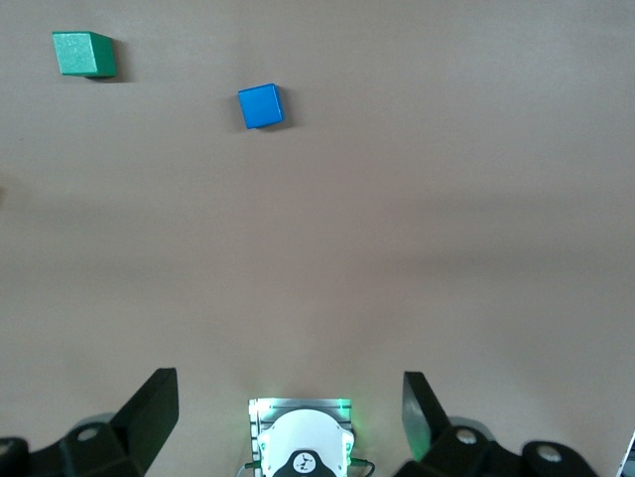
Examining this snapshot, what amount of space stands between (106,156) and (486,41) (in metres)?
0.577

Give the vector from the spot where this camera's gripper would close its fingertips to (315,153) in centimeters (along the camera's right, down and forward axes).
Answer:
(0.3, -19.0, 41.5)

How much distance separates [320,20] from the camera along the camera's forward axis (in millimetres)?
520

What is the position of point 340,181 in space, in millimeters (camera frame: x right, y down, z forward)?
(32, -90, 593)

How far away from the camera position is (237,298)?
0.655m

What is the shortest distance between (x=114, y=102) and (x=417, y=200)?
473 mm

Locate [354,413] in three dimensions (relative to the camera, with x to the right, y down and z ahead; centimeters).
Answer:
(6.7, 33.6, 74.1)

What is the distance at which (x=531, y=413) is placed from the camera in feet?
2.449

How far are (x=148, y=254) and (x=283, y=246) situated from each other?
222 mm

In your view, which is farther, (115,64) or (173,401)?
(115,64)

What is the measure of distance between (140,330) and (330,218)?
39.1 cm

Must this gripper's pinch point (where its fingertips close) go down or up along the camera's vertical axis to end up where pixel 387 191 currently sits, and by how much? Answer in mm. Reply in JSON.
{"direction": "up", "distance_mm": 136}

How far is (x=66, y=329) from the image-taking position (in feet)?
2.203

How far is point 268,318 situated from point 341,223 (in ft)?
0.697

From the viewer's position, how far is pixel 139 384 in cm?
71.1

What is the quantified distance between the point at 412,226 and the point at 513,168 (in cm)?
17.6

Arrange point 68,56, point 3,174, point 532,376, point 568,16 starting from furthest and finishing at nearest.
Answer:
1. point 532,376
2. point 3,174
3. point 568,16
4. point 68,56

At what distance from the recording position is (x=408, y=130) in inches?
22.42

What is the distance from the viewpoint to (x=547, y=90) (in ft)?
1.814

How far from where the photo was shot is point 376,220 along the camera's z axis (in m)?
0.613

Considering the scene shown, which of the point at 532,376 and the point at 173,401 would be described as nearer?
the point at 173,401

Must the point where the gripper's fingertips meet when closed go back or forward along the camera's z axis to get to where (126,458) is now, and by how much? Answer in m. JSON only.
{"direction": "back", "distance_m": 0.066}

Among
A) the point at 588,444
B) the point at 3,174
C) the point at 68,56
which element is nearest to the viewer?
the point at 68,56

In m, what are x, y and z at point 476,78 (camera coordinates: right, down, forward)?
(0.225, -0.232, 0.546)

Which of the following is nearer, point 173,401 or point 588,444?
point 173,401

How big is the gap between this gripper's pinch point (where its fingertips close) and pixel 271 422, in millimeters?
659

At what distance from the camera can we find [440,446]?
102mm
